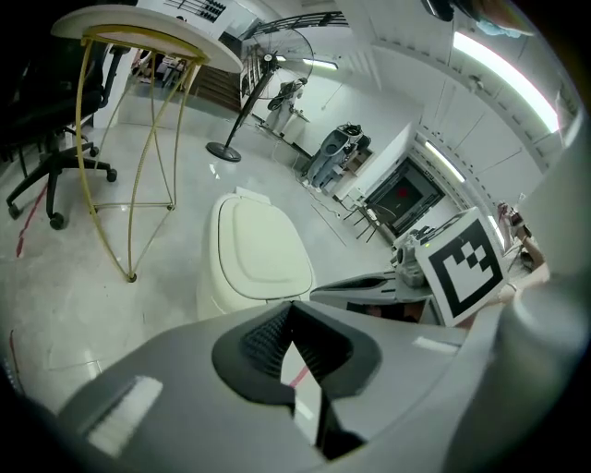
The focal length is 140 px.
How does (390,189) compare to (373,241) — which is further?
(390,189)

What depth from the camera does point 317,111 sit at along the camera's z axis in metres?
2.827

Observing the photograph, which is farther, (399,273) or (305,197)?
(305,197)

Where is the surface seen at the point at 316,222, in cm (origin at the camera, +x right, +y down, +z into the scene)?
(26.6, -15.0, 157.3)

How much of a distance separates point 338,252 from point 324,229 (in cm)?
32.1

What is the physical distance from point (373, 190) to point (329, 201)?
3.313 m

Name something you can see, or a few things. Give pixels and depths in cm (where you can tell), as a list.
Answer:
- office chair [55, 156]
- bin [262, 245]: 25.5 cm

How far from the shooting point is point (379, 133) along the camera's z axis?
2.215m

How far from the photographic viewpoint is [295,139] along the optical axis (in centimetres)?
328.5

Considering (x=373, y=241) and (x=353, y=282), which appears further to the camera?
(x=373, y=241)

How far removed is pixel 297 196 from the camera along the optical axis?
177.4cm

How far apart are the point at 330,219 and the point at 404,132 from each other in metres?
2.753

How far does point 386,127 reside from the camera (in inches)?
83.25

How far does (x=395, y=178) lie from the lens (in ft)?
14.696

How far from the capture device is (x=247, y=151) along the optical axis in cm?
181.6

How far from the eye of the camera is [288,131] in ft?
10.066

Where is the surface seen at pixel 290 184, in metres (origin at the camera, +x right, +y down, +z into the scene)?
(-0.038, -0.731, 1.922)

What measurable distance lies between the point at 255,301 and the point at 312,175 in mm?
2310
